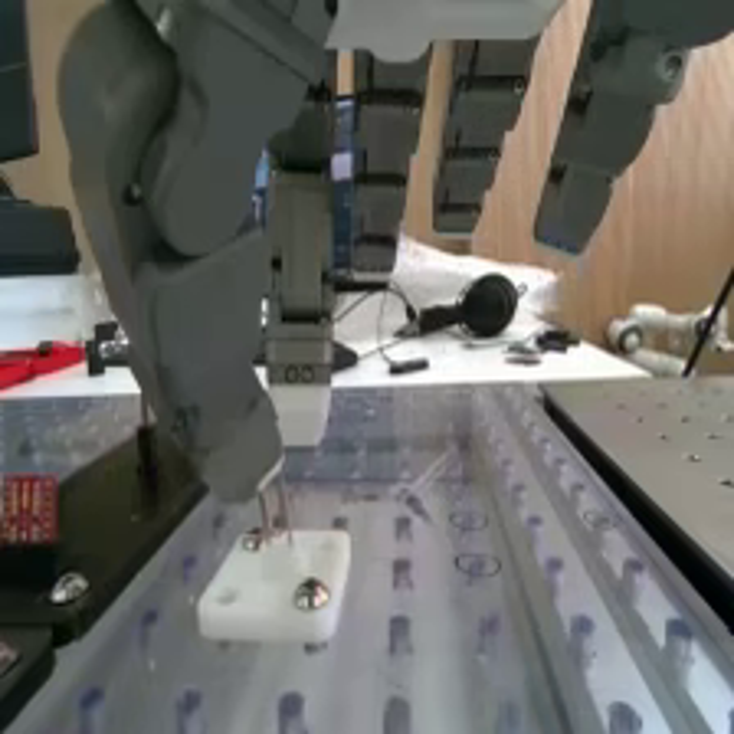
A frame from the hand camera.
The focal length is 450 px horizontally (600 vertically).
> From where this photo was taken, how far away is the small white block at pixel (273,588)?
It's about 13.1cm away.
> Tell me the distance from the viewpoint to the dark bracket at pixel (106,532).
I'd say 16.6cm.
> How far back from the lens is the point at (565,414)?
About 28.5cm from the camera.
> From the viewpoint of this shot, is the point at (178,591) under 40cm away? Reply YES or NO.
YES
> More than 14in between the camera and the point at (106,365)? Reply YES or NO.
YES
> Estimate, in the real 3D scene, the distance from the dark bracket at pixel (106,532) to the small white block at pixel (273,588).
~7.9cm
